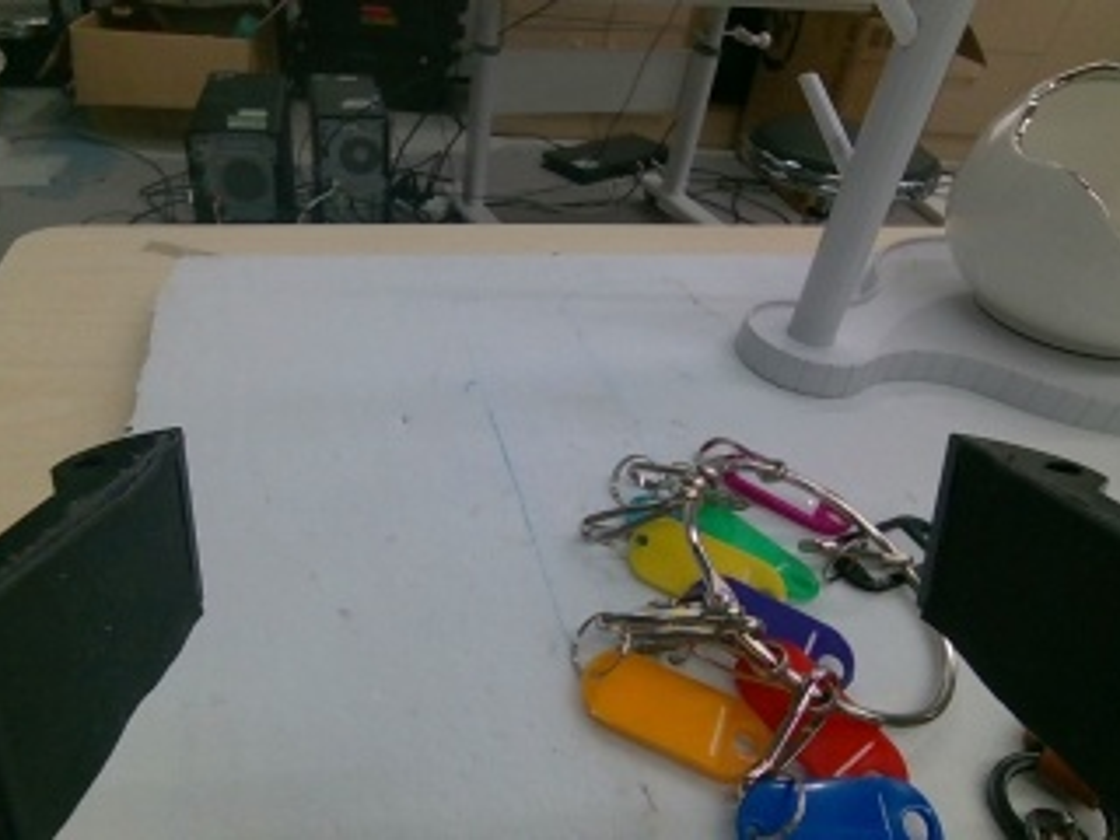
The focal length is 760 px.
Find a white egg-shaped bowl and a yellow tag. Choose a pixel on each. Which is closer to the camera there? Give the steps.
White egg-shaped bowl: at (1051, 183), depth ≈ 30.5 cm
Yellow tag: at (649, 705), depth ≈ 19.2 cm
Compare the depths: 19.2 < 30.5
Closer: yellow tag
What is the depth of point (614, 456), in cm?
27.7
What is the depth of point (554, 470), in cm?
26.8
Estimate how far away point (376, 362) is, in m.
0.309
